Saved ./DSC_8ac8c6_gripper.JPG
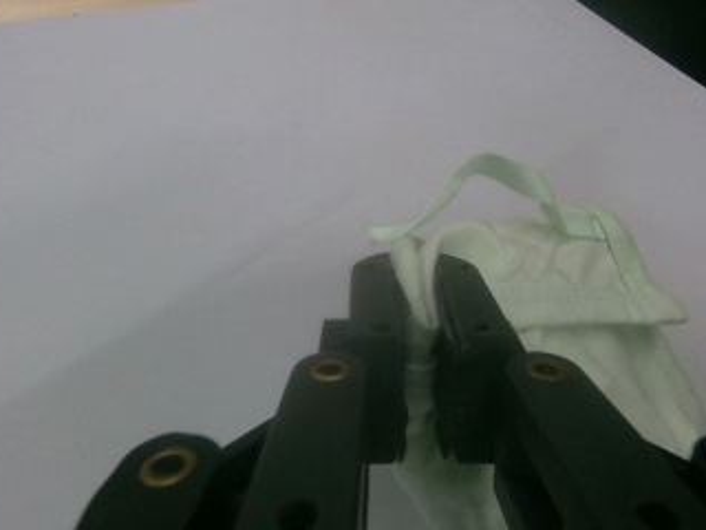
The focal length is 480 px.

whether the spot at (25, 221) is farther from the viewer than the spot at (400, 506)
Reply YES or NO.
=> YES
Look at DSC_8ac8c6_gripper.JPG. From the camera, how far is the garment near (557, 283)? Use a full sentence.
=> The camera is separated from the garment near (557, 283) by 122mm.
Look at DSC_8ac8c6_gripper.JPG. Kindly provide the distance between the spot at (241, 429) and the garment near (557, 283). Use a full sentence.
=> Measured point to point, the spot at (241, 429) and the garment near (557, 283) are 98mm apart.
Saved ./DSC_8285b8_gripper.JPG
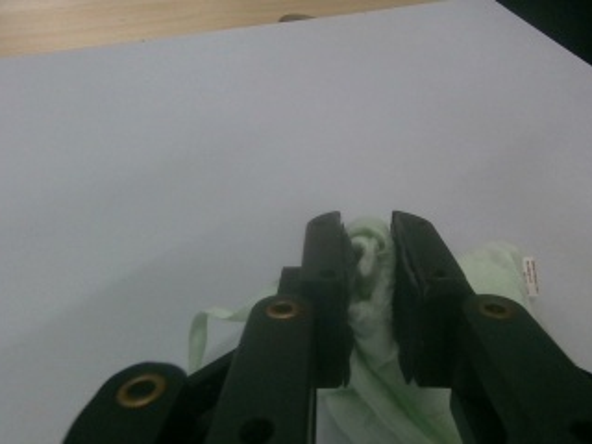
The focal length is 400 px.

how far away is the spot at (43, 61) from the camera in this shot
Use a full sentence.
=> From the viewpoint of this photo, the spot at (43, 61) is 234mm away.
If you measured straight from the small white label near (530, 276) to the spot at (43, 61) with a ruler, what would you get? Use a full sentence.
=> In the real scene, the small white label near (530, 276) and the spot at (43, 61) are separated by 285mm, point to point.
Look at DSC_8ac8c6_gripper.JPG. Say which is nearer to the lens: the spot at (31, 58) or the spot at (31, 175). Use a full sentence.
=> Of the spot at (31, 58) and the spot at (31, 175), the lower depth value goes to the spot at (31, 175).
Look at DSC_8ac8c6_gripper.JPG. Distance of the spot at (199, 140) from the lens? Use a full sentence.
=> The depth of the spot at (199, 140) is 207mm.
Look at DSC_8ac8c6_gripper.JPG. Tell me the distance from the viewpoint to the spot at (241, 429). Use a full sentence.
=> The distance between the lens and the spot at (241, 429) is 142mm.
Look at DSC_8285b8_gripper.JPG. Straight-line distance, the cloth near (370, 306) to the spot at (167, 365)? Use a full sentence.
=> The direct distance between the cloth near (370, 306) and the spot at (167, 365) works out to 47mm.
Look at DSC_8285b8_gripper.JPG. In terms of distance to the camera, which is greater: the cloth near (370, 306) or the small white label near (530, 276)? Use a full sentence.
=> Looking at the cloth near (370, 306) and the small white label near (530, 276), the one further back is the small white label.
